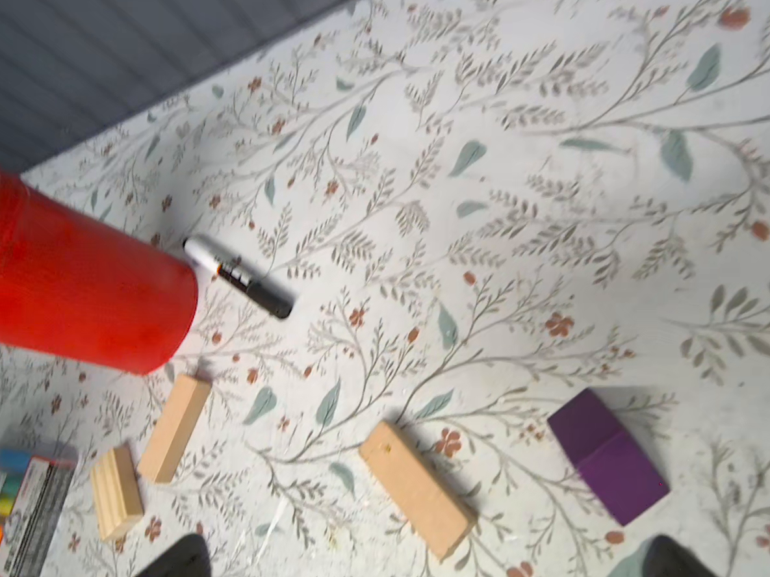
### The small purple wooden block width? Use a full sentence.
In reality, the small purple wooden block is 1.2 inches wide.

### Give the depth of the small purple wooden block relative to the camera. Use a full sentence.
The small purple wooden block lies at roughly 7.8 inches from the camera.

